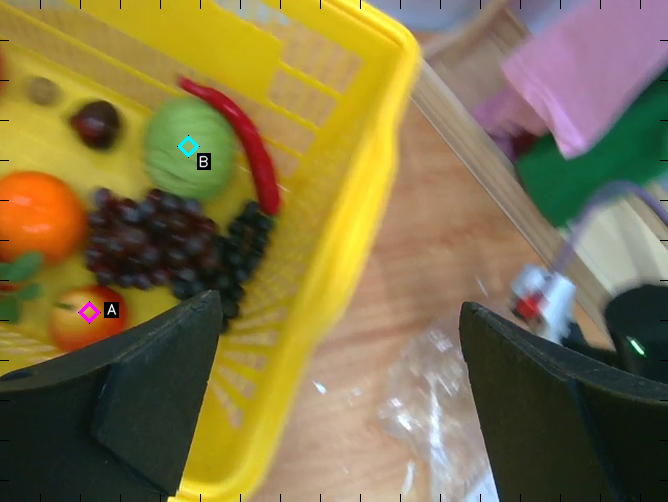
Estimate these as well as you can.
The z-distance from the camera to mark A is 327 millimetres.
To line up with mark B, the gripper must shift left.
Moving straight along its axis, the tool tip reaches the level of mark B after 219 millimetres.
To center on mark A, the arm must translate left.
